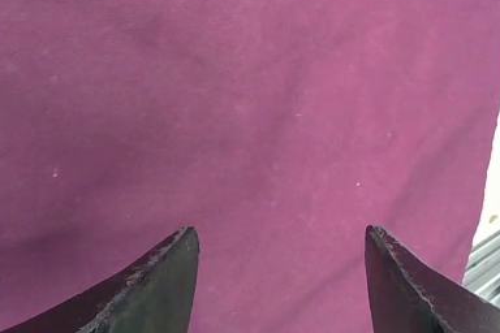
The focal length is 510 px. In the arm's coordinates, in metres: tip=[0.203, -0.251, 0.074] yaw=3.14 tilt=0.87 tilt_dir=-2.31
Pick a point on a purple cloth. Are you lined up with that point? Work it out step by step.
Purple cloth: pixel (233, 37)
Where the gripper would land, going straight down: (189, 185)
Error right in the image ~ 0.021 m
Error up in the image ~ 0.055 m
Image right, in the arm's axes = (cos(yaw), sin(yaw)) = (cos(3.14), sin(3.14)) = (-1.000, 0.002)
Image up, in the arm's axes = (-sin(yaw), cos(yaw)) = (-0.002, -1.000)
Move = error right * image right + error up * image up = 0.021 * (-1.000, 0.002) + 0.055 * (-0.002, -1.000) = (-0.021, -0.055) m
Goal = tip + move = (0.203, -0.251) + (-0.021, -0.055) = (0.182, -0.306) m
Distance to move = sqrt((-0.021)**2 + (-0.055)**2) = 0.059 m
Lined up (within 0.02 m)? 0.059 >= 0.02, so no
